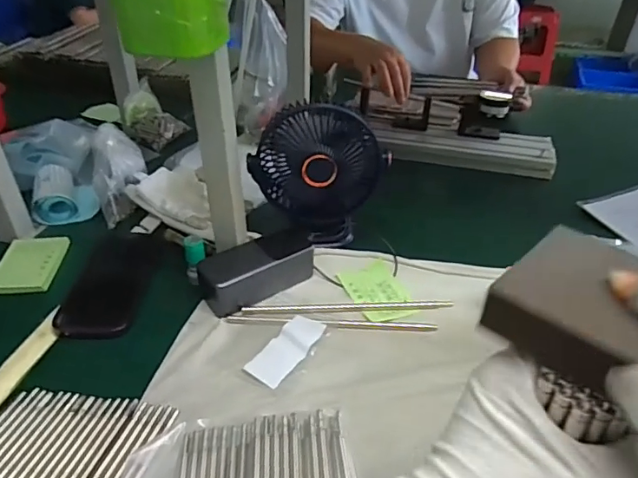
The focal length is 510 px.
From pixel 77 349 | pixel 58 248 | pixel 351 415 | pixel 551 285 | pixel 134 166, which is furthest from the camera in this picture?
pixel 134 166

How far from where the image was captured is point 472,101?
884 mm

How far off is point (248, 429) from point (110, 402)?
13.8cm

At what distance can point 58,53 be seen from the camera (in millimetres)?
1161

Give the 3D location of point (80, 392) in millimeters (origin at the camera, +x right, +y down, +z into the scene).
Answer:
(-227, 147, 485)

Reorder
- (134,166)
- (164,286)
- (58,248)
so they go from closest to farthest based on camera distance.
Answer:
(164,286) → (58,248) → (134,166)

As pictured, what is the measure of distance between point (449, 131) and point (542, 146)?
0.532 feet

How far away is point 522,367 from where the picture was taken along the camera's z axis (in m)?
0.21

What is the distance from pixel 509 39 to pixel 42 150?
3.545 feet

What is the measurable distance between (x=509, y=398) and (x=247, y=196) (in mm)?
571

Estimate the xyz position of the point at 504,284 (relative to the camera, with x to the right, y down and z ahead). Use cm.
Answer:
(7.9, 1.9, 21.2)

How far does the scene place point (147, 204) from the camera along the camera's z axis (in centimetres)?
71.9

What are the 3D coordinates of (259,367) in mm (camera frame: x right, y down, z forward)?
(-58, 127, 496)

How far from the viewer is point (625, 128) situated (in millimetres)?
1136

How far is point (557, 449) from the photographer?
190 millimetres

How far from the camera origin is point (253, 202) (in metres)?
0.73

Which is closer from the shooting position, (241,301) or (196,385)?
(196,385)

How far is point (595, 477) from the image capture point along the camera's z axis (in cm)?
18.6

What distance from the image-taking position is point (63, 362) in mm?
513

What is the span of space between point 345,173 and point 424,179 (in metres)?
0.40

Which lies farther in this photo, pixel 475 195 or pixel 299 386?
pixel 475 195

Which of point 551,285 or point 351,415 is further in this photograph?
point 351,415

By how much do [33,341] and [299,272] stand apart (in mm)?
293
